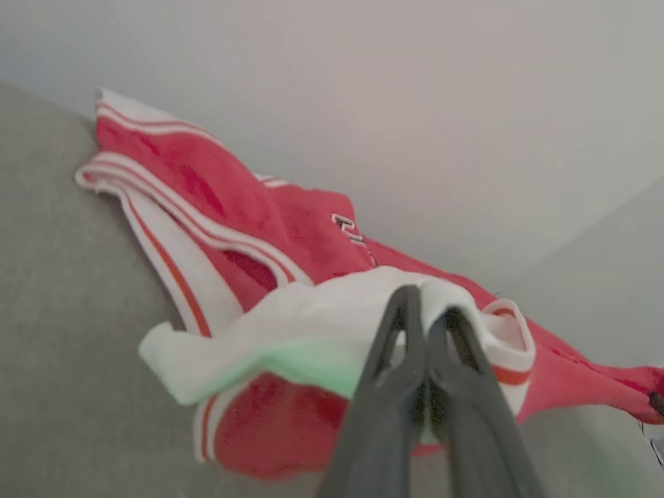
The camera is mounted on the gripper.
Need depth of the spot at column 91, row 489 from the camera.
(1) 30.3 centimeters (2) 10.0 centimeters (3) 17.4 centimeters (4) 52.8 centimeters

(3) 17.4 centimeters

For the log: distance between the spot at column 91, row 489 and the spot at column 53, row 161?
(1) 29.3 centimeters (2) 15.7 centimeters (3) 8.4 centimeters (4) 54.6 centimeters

(2) 15.7 centimeters

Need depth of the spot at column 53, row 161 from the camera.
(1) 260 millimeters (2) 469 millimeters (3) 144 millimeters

(1) 260 millimeters

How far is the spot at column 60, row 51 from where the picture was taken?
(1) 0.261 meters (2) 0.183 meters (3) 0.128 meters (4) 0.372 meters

(4) 0.372 meters

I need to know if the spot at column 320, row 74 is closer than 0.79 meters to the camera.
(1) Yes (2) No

(1) Yes

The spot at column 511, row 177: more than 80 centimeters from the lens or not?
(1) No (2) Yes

(1) No

